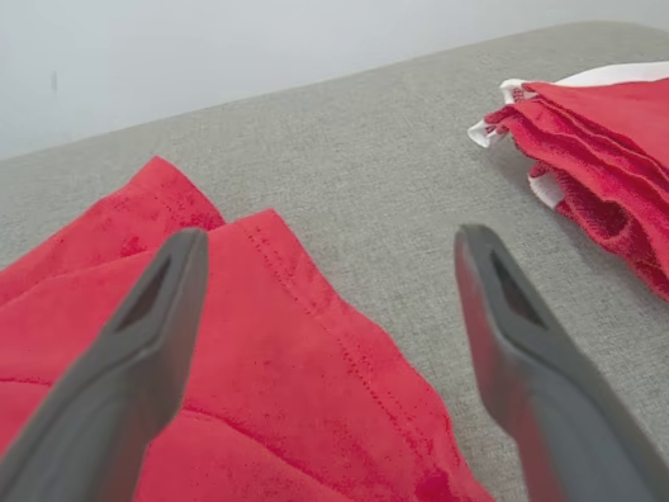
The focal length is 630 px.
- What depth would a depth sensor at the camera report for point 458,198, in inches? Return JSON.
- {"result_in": 11.3}
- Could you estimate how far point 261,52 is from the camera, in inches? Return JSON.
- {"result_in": 22.7}
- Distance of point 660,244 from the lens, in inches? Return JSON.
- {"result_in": 7.8}
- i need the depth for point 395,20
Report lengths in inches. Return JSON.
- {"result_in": 22.7}
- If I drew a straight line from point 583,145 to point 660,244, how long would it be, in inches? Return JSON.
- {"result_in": 2.2}
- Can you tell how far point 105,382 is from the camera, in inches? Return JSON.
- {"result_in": 3.1}
